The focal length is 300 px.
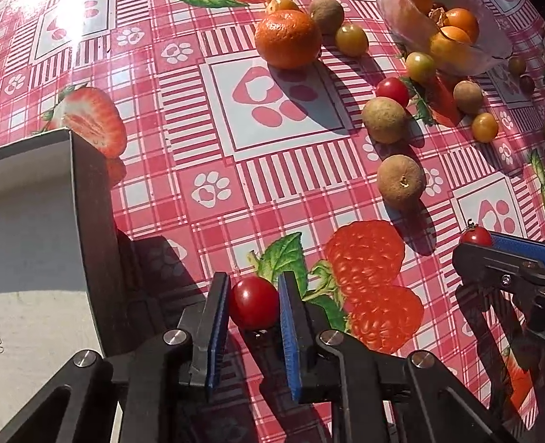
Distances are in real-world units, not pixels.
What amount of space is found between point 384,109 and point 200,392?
150 millimetres

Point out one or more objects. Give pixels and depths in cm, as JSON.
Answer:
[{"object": "red cherry tomato", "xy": [252, 303], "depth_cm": 10.8}, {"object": "mandarin", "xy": [287, 37], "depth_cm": 13.6}]

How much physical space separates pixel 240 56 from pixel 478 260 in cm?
17.7

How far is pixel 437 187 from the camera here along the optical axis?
0.165 metres

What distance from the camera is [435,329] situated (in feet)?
0.485

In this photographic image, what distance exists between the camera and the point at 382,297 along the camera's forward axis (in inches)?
5.80

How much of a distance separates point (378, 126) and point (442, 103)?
3.28 inches

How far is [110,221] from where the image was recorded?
0.108 m

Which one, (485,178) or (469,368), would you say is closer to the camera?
(469,368)

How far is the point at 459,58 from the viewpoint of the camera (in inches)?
6.01

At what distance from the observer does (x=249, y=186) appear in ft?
0.484

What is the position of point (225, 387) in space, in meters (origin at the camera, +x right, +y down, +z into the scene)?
(-0.022, 0.081, 0.128)

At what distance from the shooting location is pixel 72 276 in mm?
107

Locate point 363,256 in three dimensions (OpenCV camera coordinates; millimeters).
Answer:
(47, 18, 150)

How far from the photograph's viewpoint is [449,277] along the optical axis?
6.09 inches

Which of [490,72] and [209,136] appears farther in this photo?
[490,72]

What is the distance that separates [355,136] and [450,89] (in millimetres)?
108
